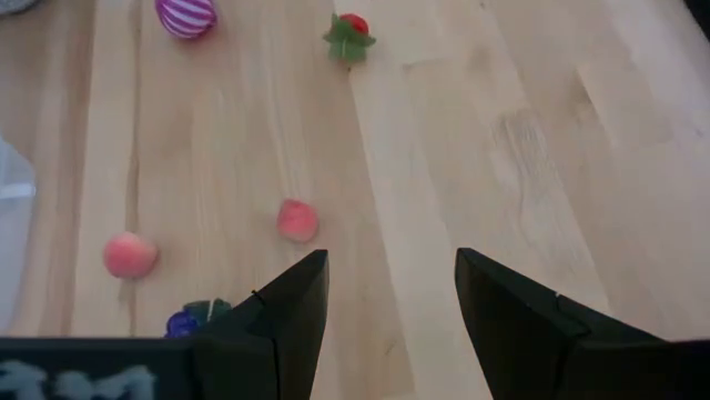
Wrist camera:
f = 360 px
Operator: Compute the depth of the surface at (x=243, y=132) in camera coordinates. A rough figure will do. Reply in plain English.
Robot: By my estimate, the surface at (x=243, y=132) is 301 millimeters from the camera.
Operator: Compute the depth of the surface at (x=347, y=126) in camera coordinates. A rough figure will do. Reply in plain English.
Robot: By my estimate, the surface at (x=347, y=126) is 297 millimeters from the camera.
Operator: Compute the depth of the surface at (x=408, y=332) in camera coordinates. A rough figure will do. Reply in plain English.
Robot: By my estimate, the surface at (x=408, y=332) is 243 millimeters from the camera.
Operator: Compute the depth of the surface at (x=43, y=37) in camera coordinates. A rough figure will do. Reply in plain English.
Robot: By my estimate, the surface at (x=43, y=37) is 350 millimeters from the camera.
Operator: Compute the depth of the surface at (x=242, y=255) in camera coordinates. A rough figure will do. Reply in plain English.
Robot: By my estimate, the surface at (x=242, y=255) is 268 millimeters from the camera.
